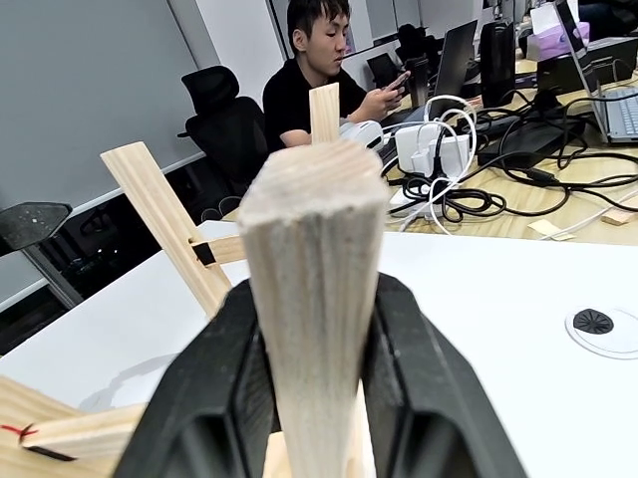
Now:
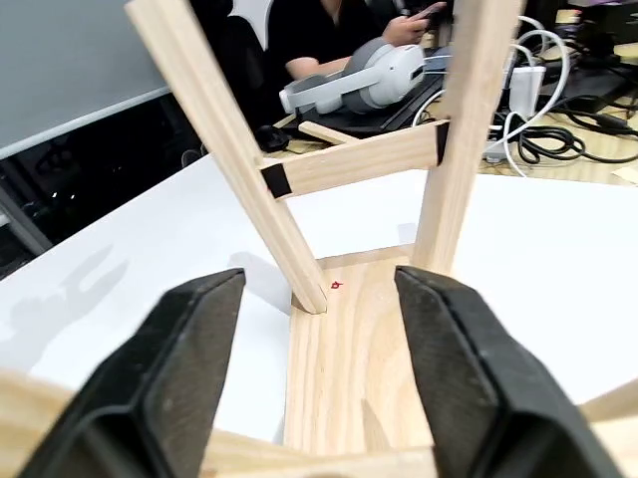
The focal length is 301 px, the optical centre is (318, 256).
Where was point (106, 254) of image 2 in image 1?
[114, 313]
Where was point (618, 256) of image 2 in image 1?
[506, 307]
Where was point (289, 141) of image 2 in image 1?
hidden
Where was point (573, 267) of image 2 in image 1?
[466, 318]
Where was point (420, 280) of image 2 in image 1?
on the gripper
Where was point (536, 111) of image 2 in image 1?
[477, 169]
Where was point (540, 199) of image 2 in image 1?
[457, 255]
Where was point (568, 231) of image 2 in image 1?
[470, 284]
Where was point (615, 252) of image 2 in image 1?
[504, 303]
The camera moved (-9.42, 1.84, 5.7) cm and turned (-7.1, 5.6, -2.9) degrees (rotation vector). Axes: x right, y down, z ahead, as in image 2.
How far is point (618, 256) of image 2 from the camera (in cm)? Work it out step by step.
In image 1: (506, 307)
Lens distortion: small
Without the rotation = (506, 307) rotated by (7.1, -5.6, 2.9) degrees = (463, 276)
Parallax in x = 463 - 618 = -155 px
Pixels from centre = 463 - 318 = 145 px
Depth = (focal length × move right - pixels from centre × move ahead) / parallax = (301 × (-9.42) - 145 × 5.7) / (-155) = (-2835.42 - 826.5) / (-155) = -3661.92 / (-155) = 23.6 cm
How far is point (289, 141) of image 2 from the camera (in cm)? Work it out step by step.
In image 1: hidden, so can't triangulate
Depth ≈ 56.8 cm
